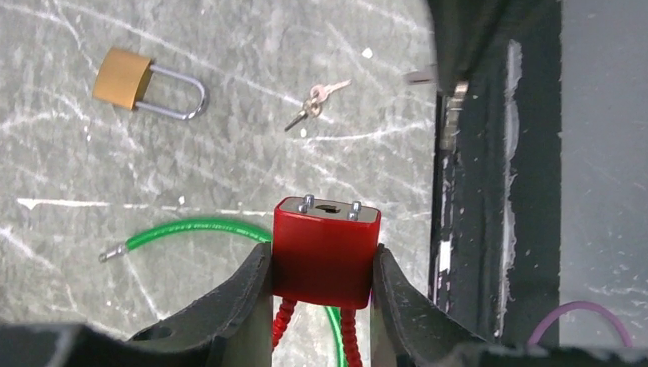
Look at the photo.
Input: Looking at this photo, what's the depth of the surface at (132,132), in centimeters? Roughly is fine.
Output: 47cm.
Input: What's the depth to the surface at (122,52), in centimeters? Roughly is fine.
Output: 46cm.
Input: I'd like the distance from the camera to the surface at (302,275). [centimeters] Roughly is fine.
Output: 14cm.
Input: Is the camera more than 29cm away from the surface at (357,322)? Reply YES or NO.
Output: YES.
